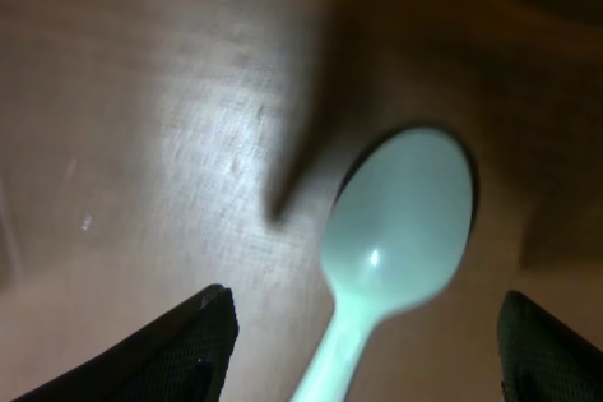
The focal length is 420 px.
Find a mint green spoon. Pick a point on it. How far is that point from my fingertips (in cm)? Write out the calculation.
Where the fingertips would meet: pixel (360, 322), depth ≈ 9.5 cm
Mint green spoon: pixel (397, 230), depth ≈ 9.7 cm
Ahead = object depth - fingertip depth = 9.7 - 9.5 = 0.2 cm
Right of the fingertips ≈ 0.9 cm
Down from the fingertips ≈ -2.1 cm
Straight-line distance = sqrt(ahead^2 + right^2 + down^2) = sqrt(0.2^2 + 0.9^2 + (-2.1)^2) = 2.3 cm
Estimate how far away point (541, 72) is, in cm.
8.5
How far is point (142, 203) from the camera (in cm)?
11.0
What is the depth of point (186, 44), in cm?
8.8
